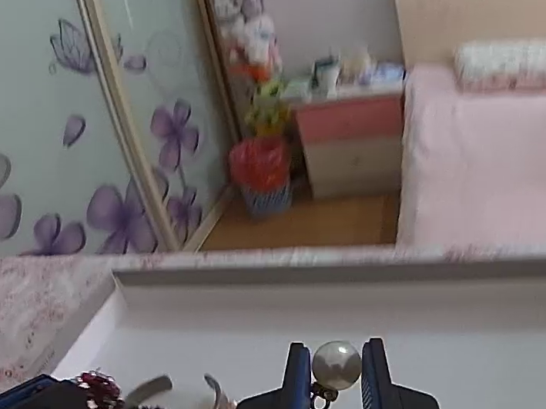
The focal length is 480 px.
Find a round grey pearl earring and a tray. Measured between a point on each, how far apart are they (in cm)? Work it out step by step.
Round grey pearl earring: at (335, 364), depth: about 12.1 cm
Tray: at (527, 350), depth: about 23.1 cm
Difference in the image plane: about 10.4 cm
Depth difference = 23.1 - 12.1 = 11.0 cm
Straight-line distance = sqrt(difference in the image plane^2 + depth difference^2) = sqrt(10.4^2 + 11.0^2) = 15.1 cm
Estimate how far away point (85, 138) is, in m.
1.289
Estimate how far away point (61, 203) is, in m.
1.189
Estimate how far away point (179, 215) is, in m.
1.781
